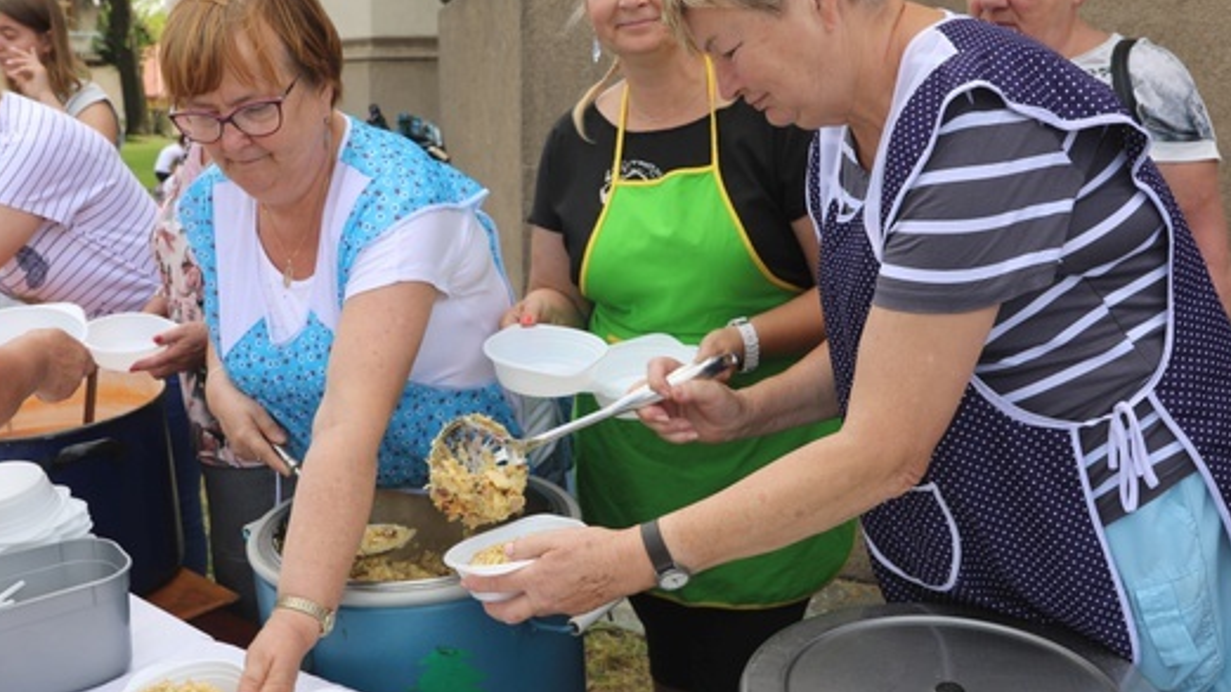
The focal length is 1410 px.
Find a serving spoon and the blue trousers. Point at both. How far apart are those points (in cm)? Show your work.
Serving spoon: pixel (509, 449), depth ≈ 167.6 cm
Blue trousers: pixel (1196, 655), depth ≈ 131.6 cm
Offset in the image plane ≈ 67.4 cm
Depth offset = 167.6 - 131.6 = 36.0 cm
Straight-line distance = sqrt(offset in the image plane^2 + depth offset^2) = sqrt(67.4^2 + 36.0^2) = 76.4 cm
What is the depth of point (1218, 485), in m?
1.316
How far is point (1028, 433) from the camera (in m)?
1.311
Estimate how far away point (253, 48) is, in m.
1.568
